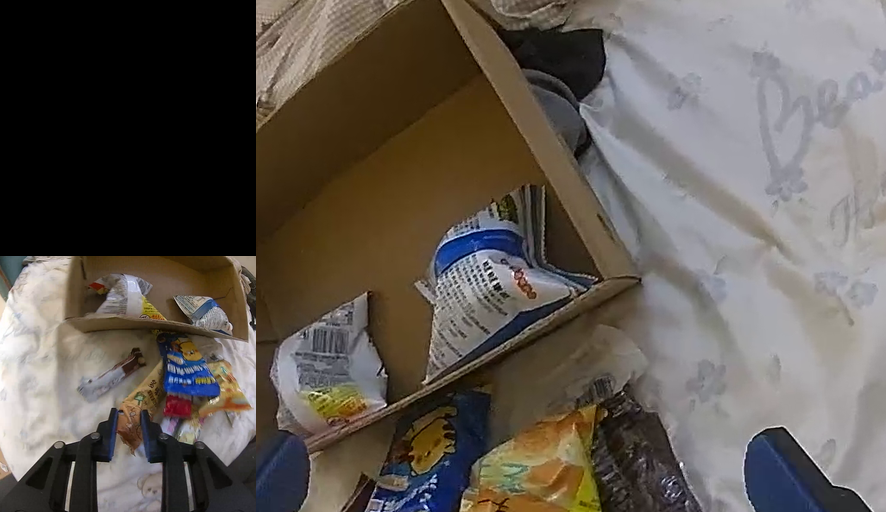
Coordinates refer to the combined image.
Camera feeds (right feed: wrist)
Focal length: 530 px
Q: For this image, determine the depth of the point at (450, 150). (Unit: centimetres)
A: I'd estimate 34.6 centimetres.
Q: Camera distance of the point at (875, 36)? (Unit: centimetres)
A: Looks like 26.8 centimetres.
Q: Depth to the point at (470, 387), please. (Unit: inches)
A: I'd estimate 12.0 inches.
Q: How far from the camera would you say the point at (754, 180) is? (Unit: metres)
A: I'd say 0.278 metres.
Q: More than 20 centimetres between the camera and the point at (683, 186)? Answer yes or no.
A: yes
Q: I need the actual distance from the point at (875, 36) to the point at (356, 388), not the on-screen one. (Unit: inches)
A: 15.4 inches
